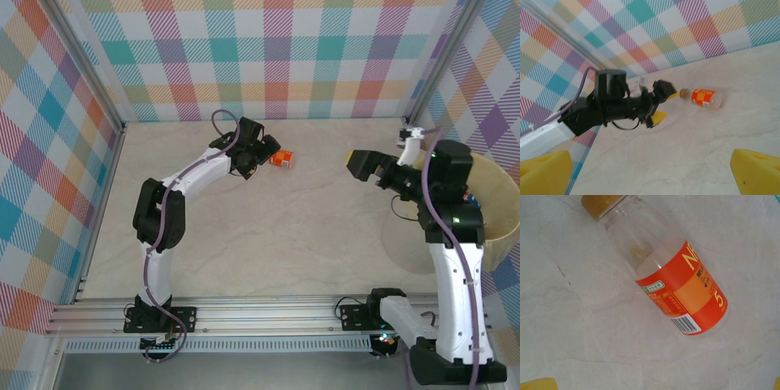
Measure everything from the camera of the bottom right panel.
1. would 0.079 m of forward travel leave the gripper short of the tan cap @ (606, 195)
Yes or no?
yes
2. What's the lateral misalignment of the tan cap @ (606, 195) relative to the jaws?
left: 4.0 cm
